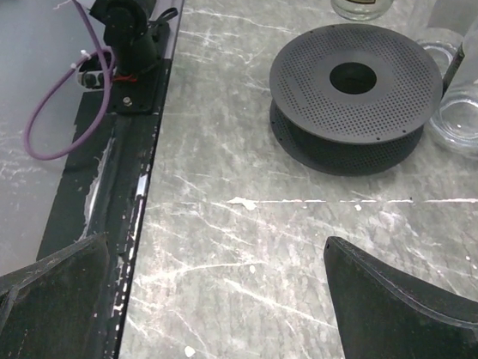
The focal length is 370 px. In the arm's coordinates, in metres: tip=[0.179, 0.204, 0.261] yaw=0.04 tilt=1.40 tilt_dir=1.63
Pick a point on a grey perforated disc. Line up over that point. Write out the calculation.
Grey perforated disc: at (372, 116)
Going straight down, the gripper lands at: (248, 346)
Error right in the picture: about 0.147 m
Error up in the picture: about 0.227 m
Picture right, in the arm's axes = (cos(yaw), sin(yaw)) = (cos(0.04), sin(0.04)) = (0.999, 0.040)
Picture up, in the arm's axes = (-sin(yaw), cos(yaw)) = (-0.040, 0.999)
Move = error right * picture right + error up * picture up = 0.147 * (0.999, 0.040) + 0.227 * (-0.040, 0.999) = (0.138, 0.233) m
Target = tip + move = (0.179, 0.204) + (0.138, 0.233) = (0.317, 0.437) m
Length of the move = sqrt(0.138^2 + 0.233^2) = 0.271 m
Lined up to begin with (within 0.02 m)? 0.271 >= 0.02, so no
